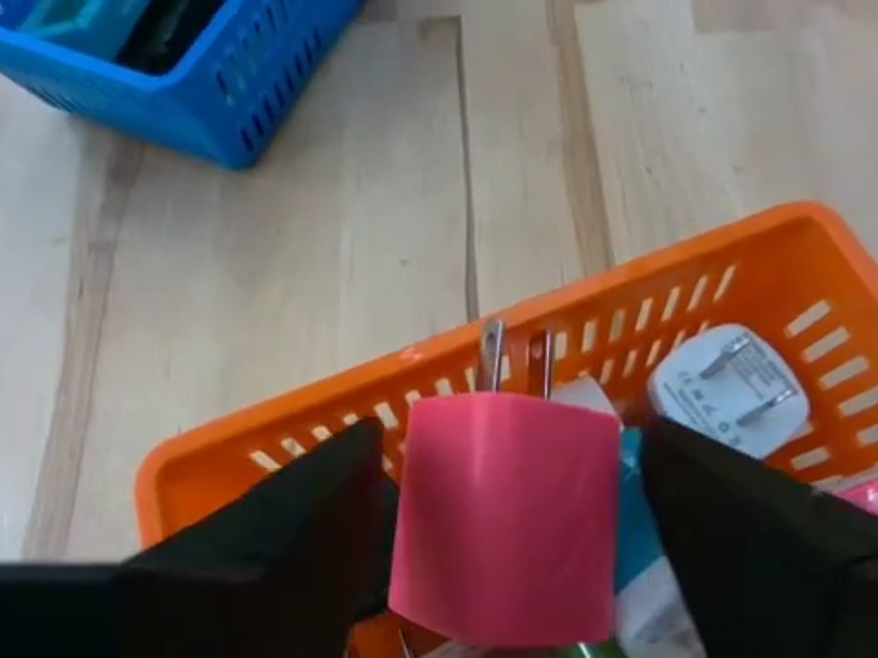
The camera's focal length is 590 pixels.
the pink plug-like block at 505,516 offset from fingertips: left: 0 centimetres, down: 0 centimetres, back: 2 centimetres
distance from fingertips to the white plug at 717,388: 5 centimetres
